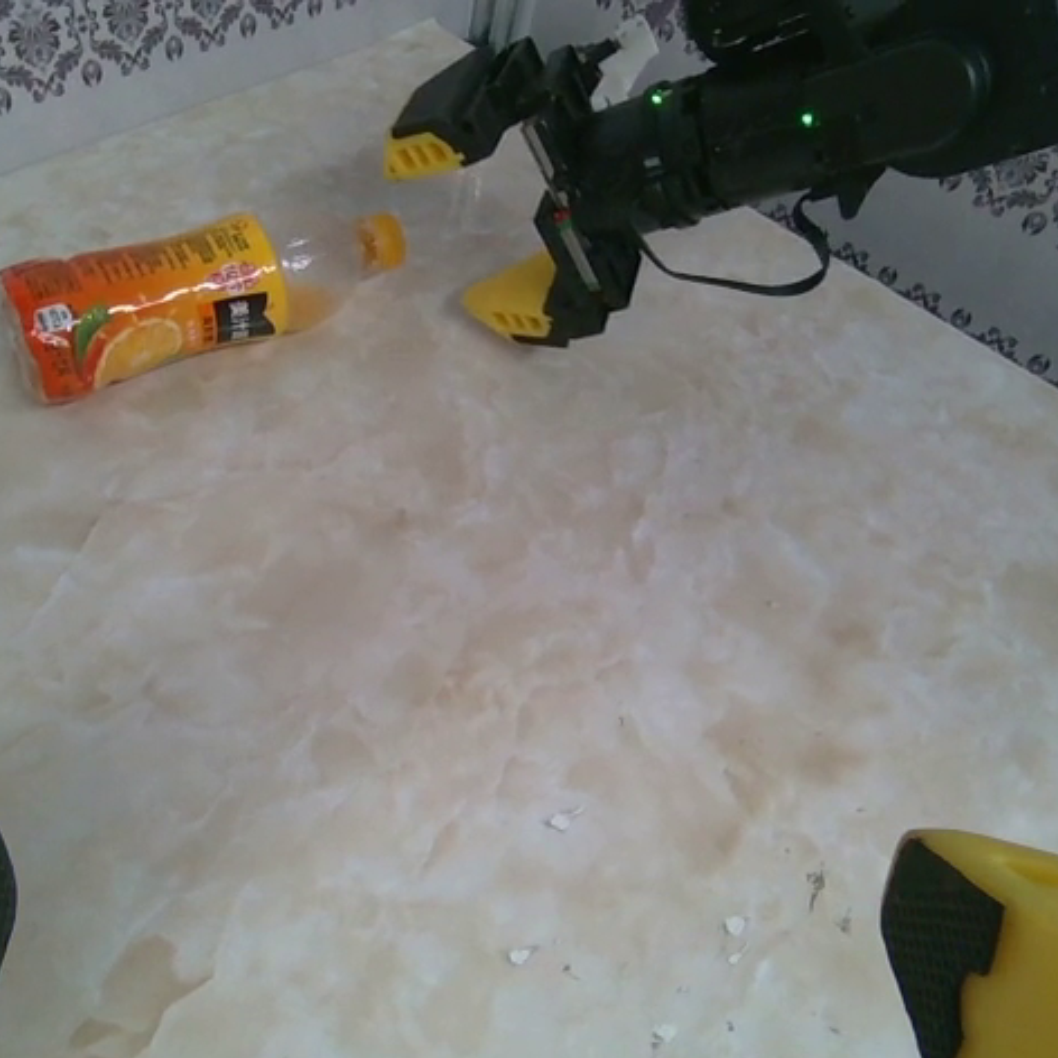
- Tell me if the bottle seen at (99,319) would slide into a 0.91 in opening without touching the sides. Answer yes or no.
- no
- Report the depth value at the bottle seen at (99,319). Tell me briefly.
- The range from the camera to the bottle seen at (99,319) is 39 cm.
